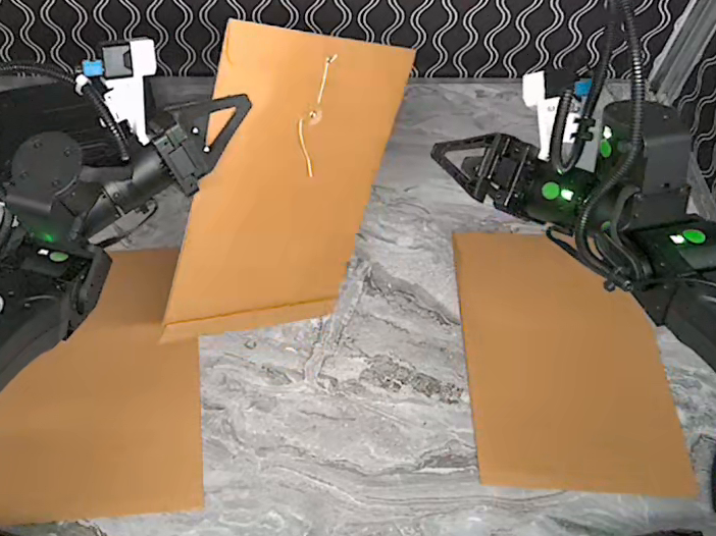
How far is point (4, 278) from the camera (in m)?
0.61
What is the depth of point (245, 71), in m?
0.70
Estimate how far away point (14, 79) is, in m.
1.25
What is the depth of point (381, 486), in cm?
84.5
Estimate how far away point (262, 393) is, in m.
0.91
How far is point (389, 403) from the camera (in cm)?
90.0
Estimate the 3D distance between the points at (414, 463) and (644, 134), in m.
0.47
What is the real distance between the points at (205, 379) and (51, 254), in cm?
34.2
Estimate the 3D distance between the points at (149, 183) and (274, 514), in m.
0.41
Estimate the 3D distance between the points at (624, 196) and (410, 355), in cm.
40.9
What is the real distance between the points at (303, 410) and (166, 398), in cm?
16.2
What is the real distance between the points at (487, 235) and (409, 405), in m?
0.28
